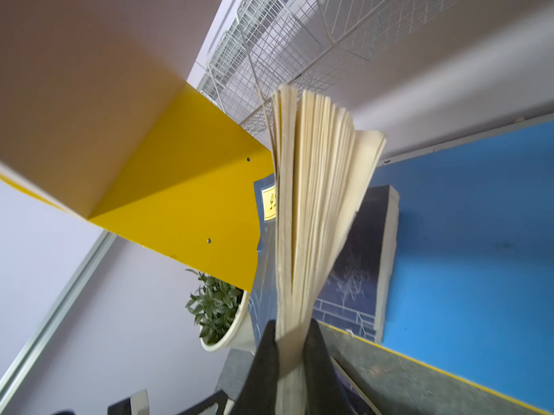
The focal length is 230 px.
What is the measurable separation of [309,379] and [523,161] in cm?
24.6

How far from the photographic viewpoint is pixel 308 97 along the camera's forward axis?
7.9 centimetres

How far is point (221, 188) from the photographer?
0.334 metres

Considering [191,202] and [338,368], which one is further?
[338,368]

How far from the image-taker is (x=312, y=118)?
8.1cm

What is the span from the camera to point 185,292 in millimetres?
634

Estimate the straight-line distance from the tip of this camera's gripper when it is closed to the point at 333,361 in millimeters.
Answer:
360

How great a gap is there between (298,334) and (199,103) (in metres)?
0.328

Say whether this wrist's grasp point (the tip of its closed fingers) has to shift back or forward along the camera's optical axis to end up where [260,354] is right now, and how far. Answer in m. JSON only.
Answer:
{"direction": "back", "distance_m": 0.022}

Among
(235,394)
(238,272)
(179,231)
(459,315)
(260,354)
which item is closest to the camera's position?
(260,354)

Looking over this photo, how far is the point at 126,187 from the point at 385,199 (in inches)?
11.26

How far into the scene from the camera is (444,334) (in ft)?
0.584

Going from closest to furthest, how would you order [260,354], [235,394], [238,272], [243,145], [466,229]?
[260,354]
[466,229]
[238,272]
[243,145]
[235,394]

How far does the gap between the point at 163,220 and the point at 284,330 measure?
25.2 cm

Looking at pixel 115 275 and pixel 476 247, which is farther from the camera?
pixel 115 275

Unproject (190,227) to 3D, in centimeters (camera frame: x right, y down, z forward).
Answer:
(-11.0, 2.4, 30.5)

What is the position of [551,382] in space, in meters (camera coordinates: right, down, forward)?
(0.159, 0.095, 0.129)

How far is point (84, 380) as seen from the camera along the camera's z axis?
1.725 ft

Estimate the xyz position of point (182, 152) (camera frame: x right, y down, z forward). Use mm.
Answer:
(-122, -67, 309)

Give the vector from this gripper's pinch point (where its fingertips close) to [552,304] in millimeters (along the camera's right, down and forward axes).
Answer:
(171, 10, 45)

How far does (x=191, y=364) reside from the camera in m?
0.634

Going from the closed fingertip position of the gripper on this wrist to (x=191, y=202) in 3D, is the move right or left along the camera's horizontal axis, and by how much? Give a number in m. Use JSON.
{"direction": "left", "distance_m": 0.114}

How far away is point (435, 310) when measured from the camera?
0.189 meters

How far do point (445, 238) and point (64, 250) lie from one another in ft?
2.226

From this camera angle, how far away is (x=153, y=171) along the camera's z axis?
0.945 feet

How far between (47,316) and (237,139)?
0.501 meters

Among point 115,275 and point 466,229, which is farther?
point 115,275
